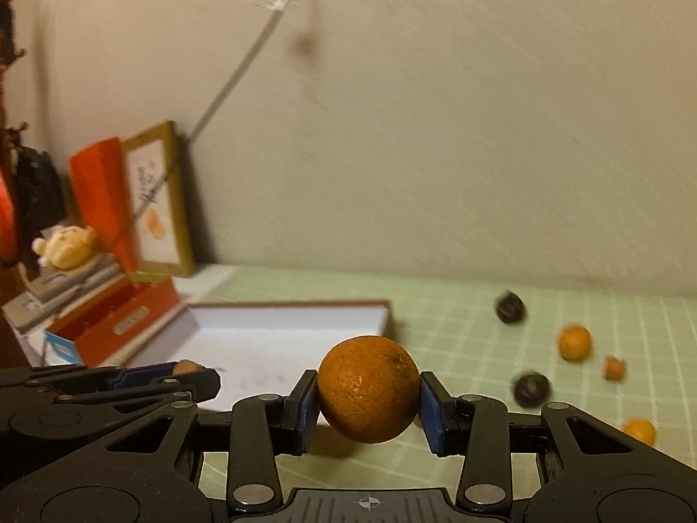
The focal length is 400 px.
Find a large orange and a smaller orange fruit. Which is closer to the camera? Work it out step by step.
Large orange: at (368, 379), depth ≈ 11.8 cm
Smaller orange fruit: at (576, 341), depth ≈ 37.2 cm
Comparison: 11.8 < 37.2
Answer: large orange
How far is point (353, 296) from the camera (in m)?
0.602
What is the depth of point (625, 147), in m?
0.414
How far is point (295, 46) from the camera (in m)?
0.553
